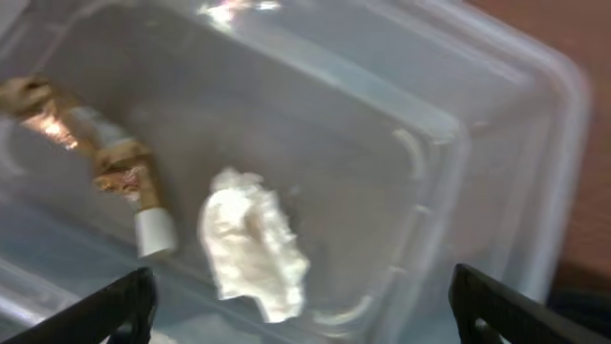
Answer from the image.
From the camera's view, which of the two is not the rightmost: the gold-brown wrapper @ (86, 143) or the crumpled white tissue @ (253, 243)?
the gold-brown wrapper
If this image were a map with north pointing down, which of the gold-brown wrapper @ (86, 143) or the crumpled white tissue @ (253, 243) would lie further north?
the crumpled white tissue
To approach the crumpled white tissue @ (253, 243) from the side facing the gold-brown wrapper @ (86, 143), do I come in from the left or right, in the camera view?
left
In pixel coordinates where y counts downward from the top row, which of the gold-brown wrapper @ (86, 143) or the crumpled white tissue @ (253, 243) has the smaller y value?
the gold-brown wrapper
